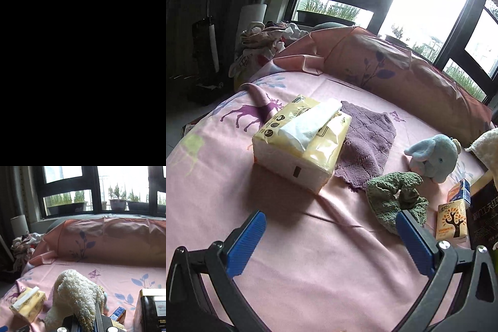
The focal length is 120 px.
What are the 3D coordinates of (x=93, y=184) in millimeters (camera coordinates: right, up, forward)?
(99, 676, 1163)

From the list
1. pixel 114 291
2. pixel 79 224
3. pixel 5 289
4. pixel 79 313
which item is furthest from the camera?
pixel 5 289

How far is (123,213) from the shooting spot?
1.286 meters

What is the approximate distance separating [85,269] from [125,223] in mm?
329

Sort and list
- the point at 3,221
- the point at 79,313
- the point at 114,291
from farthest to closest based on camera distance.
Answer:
the point at 3,221
the point at 114,291
the point at 79,313

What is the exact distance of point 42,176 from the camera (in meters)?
1.247

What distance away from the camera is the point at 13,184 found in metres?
1.099

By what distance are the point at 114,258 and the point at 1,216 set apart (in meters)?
1.509

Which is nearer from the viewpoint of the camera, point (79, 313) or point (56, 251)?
point (79, 313)

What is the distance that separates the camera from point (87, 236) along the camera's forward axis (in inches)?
27.10

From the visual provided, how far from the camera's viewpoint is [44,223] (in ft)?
4.477

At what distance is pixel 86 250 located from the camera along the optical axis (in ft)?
2.332

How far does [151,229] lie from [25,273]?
719 millimetres

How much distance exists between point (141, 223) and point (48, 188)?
3.745 feet

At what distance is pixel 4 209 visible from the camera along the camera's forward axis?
127.2cm

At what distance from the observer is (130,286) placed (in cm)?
45.3

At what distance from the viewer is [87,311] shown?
9.0 cm

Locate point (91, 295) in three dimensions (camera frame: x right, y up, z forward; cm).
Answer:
(0.7, -4.3, 11.1)

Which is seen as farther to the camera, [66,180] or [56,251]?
[66,180]

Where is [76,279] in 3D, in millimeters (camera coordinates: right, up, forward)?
(-7, -31, 125)

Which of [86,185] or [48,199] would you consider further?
[48,199]

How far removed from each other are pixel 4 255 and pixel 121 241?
1304 mm

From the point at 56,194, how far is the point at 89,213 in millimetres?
467
